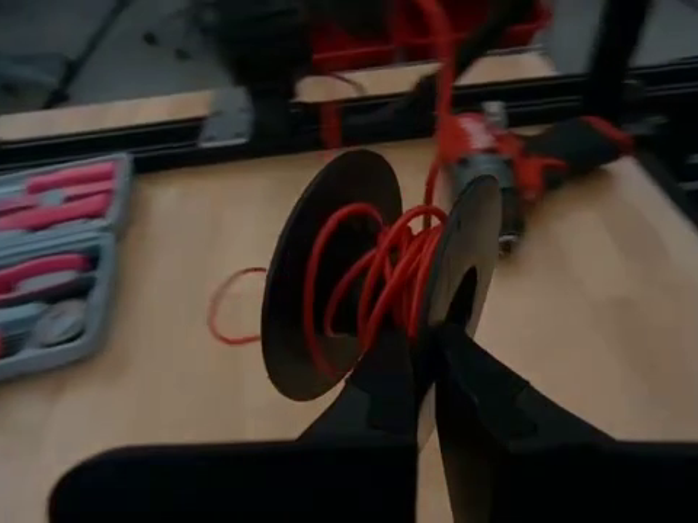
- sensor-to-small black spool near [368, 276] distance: 11.7 centimeters
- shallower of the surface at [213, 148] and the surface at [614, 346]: the surface at [614, 346]
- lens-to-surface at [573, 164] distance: 41.2 centimeters
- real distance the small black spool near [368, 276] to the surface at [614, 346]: 26.7 centimeters
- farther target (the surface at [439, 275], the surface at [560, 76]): the surface at [560, 76]
